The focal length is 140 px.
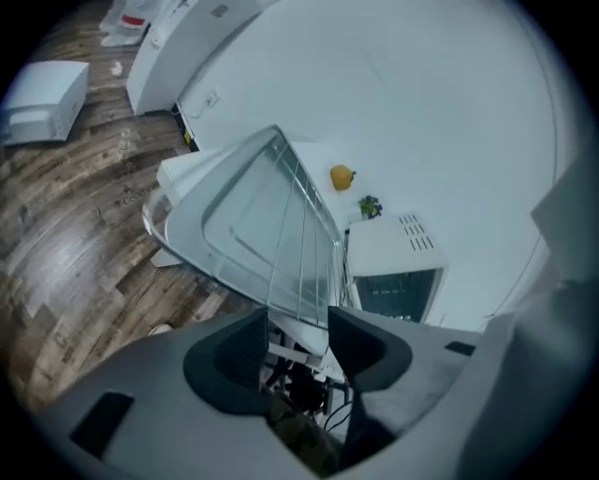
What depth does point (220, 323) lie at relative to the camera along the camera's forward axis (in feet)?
0.205

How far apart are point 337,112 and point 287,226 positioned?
1.778 ft

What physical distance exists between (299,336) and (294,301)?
5.7 cm

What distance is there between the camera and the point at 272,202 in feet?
0.562

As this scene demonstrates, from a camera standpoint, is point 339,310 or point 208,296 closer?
point 339,310

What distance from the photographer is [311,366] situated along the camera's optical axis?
0.642ft

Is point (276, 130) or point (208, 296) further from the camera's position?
point (208, 296)

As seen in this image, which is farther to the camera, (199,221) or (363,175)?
(363,175)

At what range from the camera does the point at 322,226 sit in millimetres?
301

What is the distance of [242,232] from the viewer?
0.126m

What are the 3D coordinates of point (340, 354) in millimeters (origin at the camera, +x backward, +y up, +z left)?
(-76, -75, -27)

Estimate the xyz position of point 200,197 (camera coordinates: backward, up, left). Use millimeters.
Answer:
(-91, 32, 73)

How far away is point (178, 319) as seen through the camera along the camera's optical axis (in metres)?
0.540

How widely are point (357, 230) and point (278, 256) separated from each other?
379 millimetres

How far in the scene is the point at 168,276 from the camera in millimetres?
553

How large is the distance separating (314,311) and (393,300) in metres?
0.501

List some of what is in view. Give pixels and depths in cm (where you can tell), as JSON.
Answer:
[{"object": "tray", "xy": [238, 220], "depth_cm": 12.3}, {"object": "wire rack", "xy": [302, 234]}, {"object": "small plant", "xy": [370, 206], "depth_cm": 53.7}]

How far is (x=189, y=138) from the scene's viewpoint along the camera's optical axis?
2.113 feet
